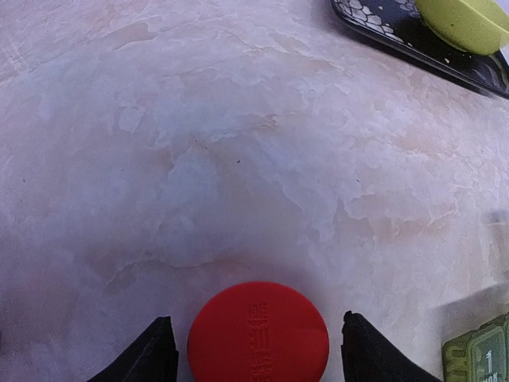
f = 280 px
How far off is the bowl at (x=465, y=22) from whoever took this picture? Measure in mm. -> 146 mm
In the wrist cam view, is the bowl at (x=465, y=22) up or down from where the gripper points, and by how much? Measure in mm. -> 140 mm up
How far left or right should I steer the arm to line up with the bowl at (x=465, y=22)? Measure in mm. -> 162 mm right
